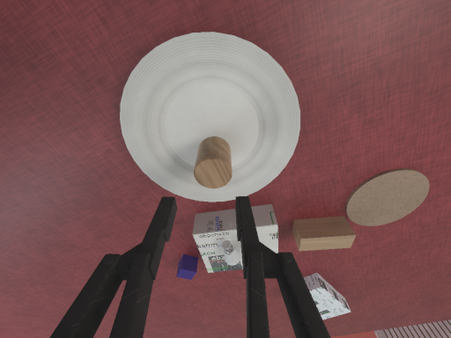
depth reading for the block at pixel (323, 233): 10.0 in.
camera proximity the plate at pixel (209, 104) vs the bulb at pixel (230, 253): The plate.
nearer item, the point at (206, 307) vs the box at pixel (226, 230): The box at pixel (226, 230).
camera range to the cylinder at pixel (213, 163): 6.6 in.
